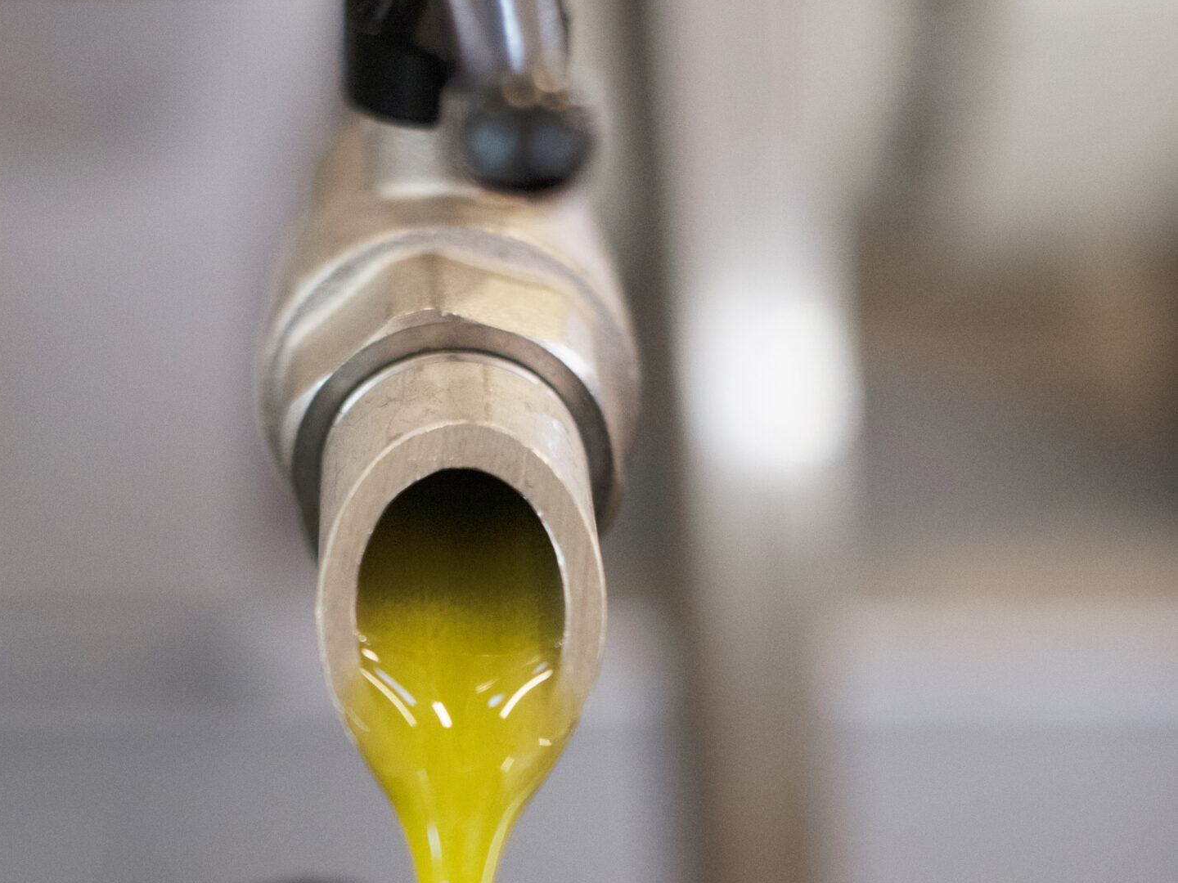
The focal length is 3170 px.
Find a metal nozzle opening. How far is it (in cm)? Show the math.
Location: (456, 441)
Edge pixels: (331, 429), (599, 554)
Size in pixels = sqrt((599 - 331)**2 + (554 - 429)**2) = 296 px
Real size ~ 2.9 cm
Depth = focal length * real size / size in pixels = 3170 * 2.9 / 296 = 31.1 cm
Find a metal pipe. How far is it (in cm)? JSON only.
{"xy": [450, 270], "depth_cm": 32.2}
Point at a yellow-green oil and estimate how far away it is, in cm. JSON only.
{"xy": [450, 806], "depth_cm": 36.3}
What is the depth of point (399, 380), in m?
0.311
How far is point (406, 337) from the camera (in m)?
0.315
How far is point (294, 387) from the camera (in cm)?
32.7
